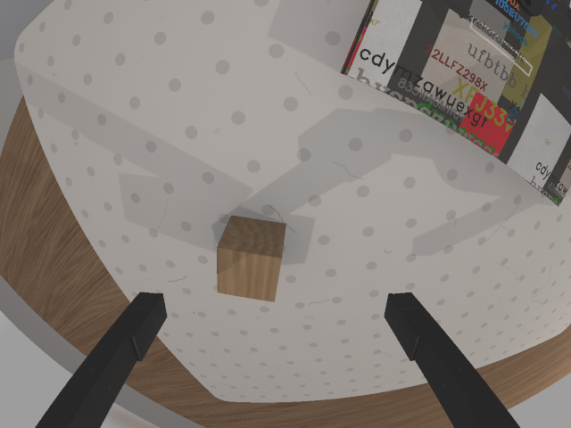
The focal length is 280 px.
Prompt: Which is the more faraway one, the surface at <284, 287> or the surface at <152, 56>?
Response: The surface at <284, 287>.

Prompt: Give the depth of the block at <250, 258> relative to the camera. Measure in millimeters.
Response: 126mm.

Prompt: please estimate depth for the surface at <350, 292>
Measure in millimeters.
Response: 173mm.

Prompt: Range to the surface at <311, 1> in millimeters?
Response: 95mm.

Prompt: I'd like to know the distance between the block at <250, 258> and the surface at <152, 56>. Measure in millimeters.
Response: 107mm.

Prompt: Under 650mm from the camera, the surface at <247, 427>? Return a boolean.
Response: True

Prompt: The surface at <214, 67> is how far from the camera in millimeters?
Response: 112mm.

